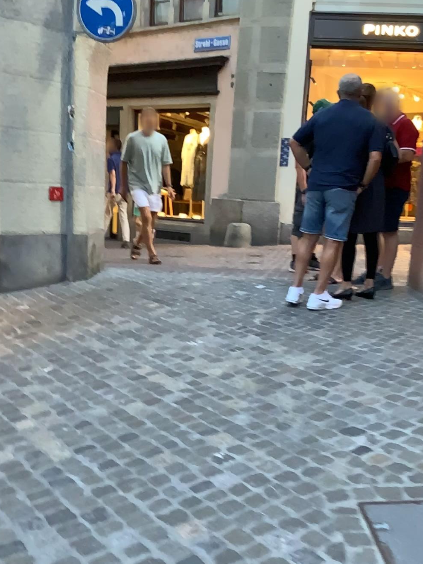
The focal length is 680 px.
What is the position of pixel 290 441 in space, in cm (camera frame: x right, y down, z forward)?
(34, 69, 291)

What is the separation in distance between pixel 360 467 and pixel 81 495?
1.07 meters

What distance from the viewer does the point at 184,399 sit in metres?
3.47

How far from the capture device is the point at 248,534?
2.20m

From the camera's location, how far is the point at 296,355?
4.10 metres

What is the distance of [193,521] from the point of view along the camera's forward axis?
229 centimetres

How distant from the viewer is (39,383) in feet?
12.6

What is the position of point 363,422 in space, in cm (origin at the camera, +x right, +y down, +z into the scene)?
(69, 64, 307)

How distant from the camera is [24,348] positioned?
15.0 ft

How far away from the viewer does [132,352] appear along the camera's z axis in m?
4.36

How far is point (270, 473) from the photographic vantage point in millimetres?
2621

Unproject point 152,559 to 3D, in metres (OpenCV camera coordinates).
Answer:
(-0.18, 0.86, 2.07)

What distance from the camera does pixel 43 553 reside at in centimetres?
213
